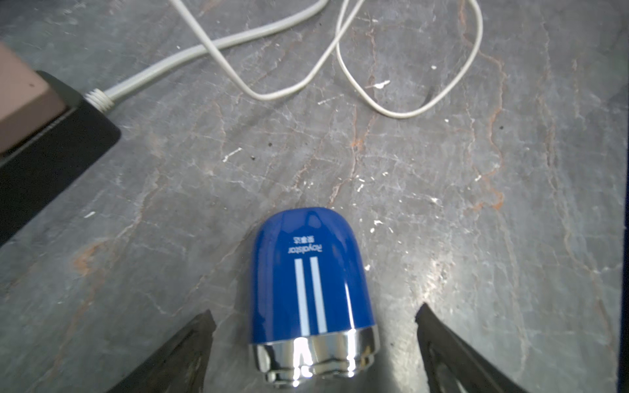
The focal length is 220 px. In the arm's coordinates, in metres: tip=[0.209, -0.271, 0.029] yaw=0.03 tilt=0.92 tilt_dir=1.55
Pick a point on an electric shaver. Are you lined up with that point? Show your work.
Electric shaver: at (312, 289)
Where the gripper would land if lowered straight down: (312, 322)
Offset right in the picture: about -0.001 m
Offset up in the picture: about 0.012 m
Picture right, in the arm's axes = (cos(yaw), sin(yaw)) = (cos(0.03), sin(0.03)) = (1.000, 0.030)
Picture up, in the arm's axes = (-sin(yaw), cos(yaw)) = (-0.030, 1.000)
Move = offset right * picture right + offset up * picture up = -0.001 * (1.000, 0.030) + 0.012 * (-0.030, 1.000) = (-0.001, 0.012) m
Goal = tip + move = (0.209, -0.271) + (-0.001, 0.012) = (0.208, -0.259) m
Distance to move = sqrt((-0.001)^2 + 0.012^2) = 0.012 m
Lined up (within 0.02 m)? 0.012 < 0.02, so yes
